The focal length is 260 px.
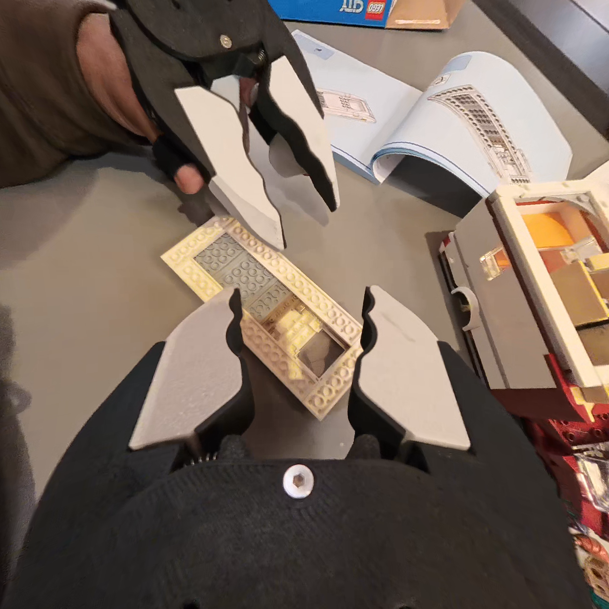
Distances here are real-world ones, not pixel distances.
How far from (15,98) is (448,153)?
0.30 meters

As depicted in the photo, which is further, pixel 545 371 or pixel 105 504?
pixel 545 371

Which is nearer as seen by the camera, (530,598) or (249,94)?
(530,598)

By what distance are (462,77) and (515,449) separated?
0.924 feet

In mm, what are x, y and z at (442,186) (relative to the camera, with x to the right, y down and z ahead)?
(126, -108, 234)

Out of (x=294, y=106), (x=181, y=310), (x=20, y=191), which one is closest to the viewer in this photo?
(x=294, y=106)

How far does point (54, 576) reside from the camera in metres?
0.04

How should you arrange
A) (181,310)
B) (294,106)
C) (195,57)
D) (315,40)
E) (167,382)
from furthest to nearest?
1. (315,40)
2. (181,310)
3. (294,106)
4. (195,57)
5. (167,382)

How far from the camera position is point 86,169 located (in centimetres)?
23.0

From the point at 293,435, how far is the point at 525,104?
32.5 centimetres

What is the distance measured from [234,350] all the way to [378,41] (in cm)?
39.8

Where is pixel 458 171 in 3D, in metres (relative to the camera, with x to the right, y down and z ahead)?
(0.115, -0.099, 0.191)

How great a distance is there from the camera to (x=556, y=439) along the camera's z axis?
5.48 inches

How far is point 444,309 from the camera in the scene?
0.641 feet

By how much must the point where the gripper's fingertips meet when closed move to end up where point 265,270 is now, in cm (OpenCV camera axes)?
(-2.8, -1.7, 4.6)

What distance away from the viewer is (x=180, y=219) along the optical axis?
216mm

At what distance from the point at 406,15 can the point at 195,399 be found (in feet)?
1.54

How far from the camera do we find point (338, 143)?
0.24m

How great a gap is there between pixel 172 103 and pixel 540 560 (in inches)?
7.53

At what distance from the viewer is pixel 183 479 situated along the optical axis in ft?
0.16

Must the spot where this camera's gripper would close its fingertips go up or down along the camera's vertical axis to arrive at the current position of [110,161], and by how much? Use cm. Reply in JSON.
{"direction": "up", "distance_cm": 12.2}

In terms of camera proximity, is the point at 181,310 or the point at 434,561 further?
the point at 181,310

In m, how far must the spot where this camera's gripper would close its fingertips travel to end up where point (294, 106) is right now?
0.12

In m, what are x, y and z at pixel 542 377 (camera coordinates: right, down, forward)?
(0.122, 0.037, 0.132)

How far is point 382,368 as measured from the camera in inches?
3.13

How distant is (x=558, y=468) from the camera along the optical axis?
135 mm

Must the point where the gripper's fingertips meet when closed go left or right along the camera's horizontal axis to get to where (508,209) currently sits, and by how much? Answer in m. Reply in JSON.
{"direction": "right", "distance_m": 0.116}
